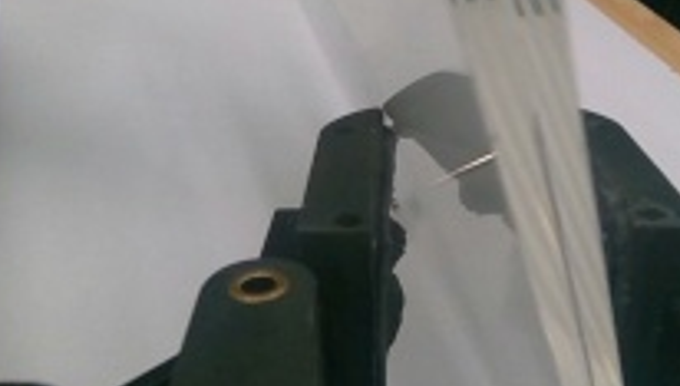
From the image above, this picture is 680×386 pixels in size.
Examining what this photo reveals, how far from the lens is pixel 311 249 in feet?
0.25

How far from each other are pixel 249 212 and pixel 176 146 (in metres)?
0.07

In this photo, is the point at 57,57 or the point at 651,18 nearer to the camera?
the point at 57,57

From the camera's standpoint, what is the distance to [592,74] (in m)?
0.54

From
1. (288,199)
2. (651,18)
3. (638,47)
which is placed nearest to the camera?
(288,199)

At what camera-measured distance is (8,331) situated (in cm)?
30.8

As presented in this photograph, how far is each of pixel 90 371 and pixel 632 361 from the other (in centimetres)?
26.1

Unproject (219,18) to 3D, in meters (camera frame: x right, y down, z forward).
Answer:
(-0.088, -0.129, 0.528)

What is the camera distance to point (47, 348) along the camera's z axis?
305 millimetres

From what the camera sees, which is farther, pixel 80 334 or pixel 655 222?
pixel 80 334

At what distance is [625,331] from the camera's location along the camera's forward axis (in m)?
0.08

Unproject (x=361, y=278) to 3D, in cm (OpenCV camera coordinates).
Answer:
(0.2, 0.9, 7.6)

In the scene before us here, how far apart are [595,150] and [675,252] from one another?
20 mm

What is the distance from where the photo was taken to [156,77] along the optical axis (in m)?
0.46

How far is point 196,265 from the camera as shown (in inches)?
13.62

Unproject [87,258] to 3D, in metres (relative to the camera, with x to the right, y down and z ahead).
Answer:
(-0.114, 0.029, 0.342)

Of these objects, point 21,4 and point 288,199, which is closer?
point 288,199

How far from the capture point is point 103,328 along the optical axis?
1.034ft

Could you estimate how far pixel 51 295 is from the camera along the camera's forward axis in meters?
0.33

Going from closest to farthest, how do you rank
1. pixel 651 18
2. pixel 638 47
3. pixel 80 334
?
pixel 80 334
pixel 638 47
pixel 651 18

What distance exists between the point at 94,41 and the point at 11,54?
0.05 meters

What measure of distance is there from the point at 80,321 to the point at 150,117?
14.8 centimetres

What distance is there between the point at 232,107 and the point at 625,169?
14.89 inches
